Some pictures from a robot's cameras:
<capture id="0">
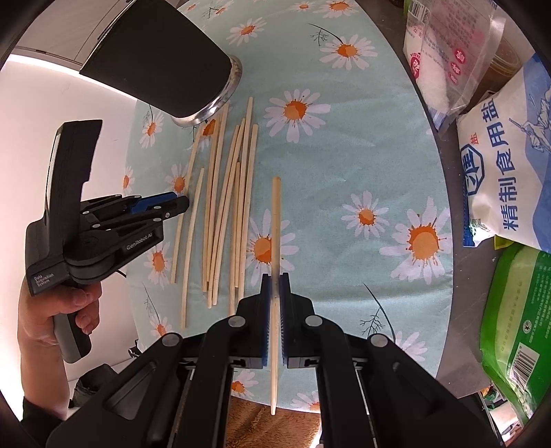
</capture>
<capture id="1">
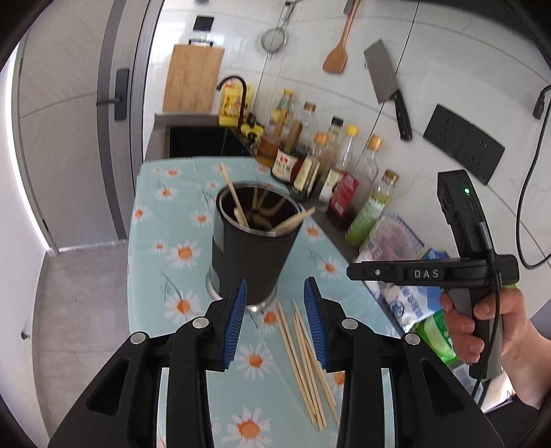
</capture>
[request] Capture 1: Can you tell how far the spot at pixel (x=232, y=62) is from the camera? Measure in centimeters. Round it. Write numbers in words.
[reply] eighty centimetres
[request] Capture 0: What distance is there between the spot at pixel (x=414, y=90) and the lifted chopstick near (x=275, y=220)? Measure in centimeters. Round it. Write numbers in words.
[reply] eighteen centimetres
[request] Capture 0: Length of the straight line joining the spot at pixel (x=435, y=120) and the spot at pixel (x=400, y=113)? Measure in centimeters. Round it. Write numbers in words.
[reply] three centimetres
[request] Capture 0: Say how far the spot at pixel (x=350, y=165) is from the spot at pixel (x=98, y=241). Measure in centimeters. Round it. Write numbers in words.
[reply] twenty centimetres
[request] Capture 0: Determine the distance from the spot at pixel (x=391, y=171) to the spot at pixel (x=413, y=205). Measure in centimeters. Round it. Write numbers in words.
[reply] three centimetres
